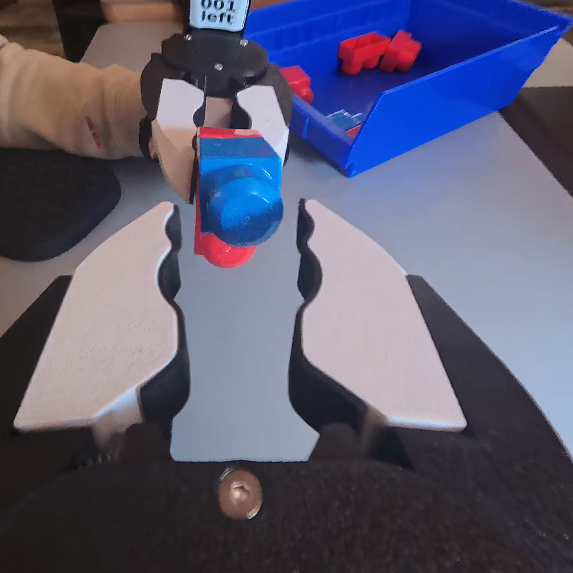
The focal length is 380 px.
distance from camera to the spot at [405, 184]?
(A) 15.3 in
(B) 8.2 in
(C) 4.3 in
(A)
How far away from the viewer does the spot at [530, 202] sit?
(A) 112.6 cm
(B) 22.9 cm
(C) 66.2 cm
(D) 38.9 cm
(D)
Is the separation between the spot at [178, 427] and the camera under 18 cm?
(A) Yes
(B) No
(B)
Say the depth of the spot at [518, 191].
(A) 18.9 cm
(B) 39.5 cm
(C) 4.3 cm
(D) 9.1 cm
(B)
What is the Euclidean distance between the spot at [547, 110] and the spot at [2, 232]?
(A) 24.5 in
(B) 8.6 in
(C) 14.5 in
(A)
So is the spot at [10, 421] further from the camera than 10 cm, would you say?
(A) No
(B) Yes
(A)
